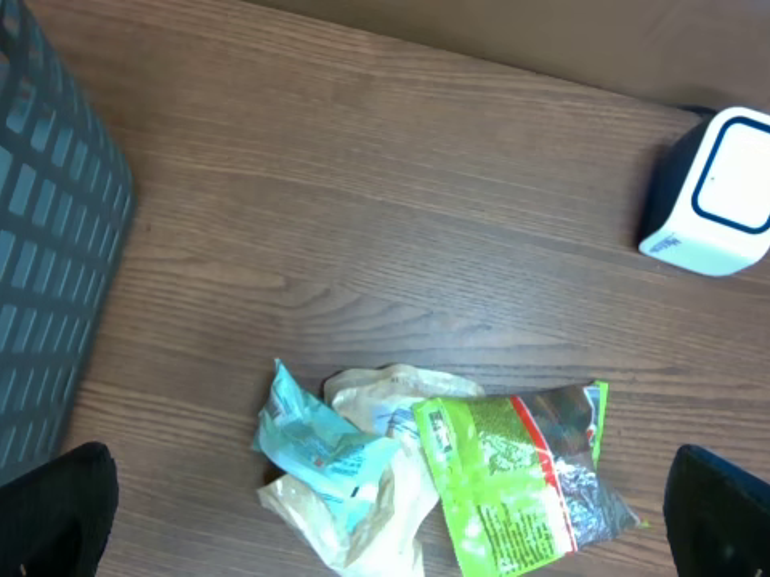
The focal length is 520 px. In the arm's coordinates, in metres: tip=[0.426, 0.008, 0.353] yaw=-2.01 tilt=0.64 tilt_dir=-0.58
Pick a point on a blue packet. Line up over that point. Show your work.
Blue packet: pixel (334, 455)
Spot straight below the gripper: (339, 403)
Gap right in the image ≈ -0.004 m
Gap up in the image ≈ -0.035 m
Image right, in the arm's axes = (cos(yaw), sin(yaw)) = (cos(-2.01), sin(-2.01)) = (-0.425, -0.905)
Image up, in the arm's axes = (-sin(yaw), cos(yaw)) = (0.905, -0.425)
Move = gap right * image right + gap up * image up = -0.004 * (-0.425, -0.905) + (-0.035) * (0.905, -0.425) = (-0.030, 0.018) m
Target = tip + move = (0.426, 0.008) + (-0.030, 0.018) = (0.396, 0.026) m
Length of the move = sqrt((-0.030)^2 + 0.018^2) = 0.035 m
Already lined up (within 0.02 m)? 0.035 >= 0.02, so no
